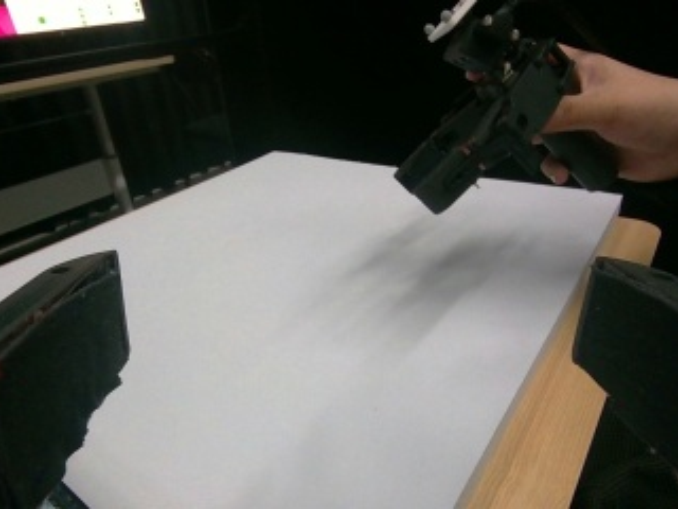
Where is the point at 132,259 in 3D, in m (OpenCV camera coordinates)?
(-0.216, 0.006, 0.466)

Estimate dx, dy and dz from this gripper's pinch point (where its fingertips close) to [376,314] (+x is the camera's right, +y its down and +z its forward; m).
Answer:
(0.026, 0.039, 0.241)

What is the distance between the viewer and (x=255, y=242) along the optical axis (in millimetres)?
479

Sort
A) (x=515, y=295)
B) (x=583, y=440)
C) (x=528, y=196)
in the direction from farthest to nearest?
(x=528, y=196), (x=515, y=295), (x=583, y=440)

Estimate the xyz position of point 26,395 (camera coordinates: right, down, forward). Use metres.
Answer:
(-0.044, 0.020, 0.062)

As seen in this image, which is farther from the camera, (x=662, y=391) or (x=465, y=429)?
(x=465, y=429)

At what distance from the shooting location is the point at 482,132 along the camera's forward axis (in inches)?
11.24

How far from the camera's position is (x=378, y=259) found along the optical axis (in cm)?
43.2

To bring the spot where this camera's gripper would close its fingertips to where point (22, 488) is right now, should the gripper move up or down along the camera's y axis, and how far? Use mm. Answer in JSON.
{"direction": "down", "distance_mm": 25}

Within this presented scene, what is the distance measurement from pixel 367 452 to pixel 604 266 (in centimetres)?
19.4

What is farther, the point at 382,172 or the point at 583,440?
the point at 382,172

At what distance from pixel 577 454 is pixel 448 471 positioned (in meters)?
0.072

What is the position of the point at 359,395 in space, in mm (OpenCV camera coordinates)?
(12, 87, 284)

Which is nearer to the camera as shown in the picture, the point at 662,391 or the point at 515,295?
the point at 662,391

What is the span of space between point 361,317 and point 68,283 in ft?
0.950

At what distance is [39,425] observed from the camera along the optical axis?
2.55 inches

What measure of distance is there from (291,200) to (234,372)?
0.306 m

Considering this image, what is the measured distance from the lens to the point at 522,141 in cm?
28.1

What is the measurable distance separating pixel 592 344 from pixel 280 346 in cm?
26.1

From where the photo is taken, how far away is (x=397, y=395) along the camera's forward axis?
0.282 m

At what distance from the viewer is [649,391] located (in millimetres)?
77

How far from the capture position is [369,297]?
37.7cm

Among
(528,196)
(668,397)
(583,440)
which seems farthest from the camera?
(528,196)

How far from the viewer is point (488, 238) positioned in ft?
1.486

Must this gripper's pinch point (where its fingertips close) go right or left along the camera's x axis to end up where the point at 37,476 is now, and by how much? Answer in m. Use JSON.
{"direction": "left", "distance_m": 0.046}

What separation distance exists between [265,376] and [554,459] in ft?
0.566

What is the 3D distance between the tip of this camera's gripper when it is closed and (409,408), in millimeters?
184
